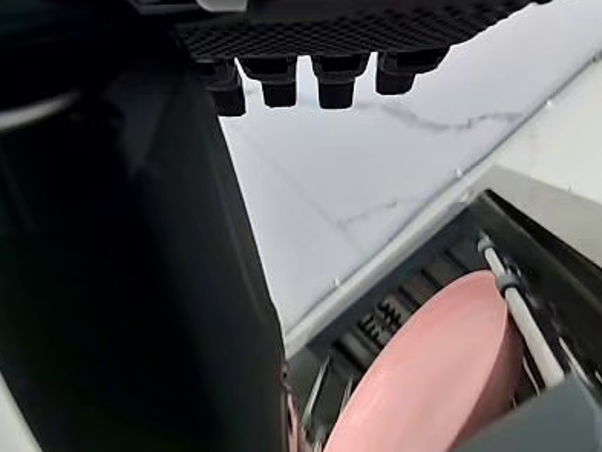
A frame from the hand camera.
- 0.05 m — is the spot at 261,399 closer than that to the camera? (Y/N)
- N
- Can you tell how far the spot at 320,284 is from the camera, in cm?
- About 62.6 cm
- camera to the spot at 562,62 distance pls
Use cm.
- About 50.6 cm
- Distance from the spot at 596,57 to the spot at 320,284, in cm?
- About 41.3 cm
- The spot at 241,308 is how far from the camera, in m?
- About 0.068 m
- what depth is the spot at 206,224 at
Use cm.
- About 6.0 cm
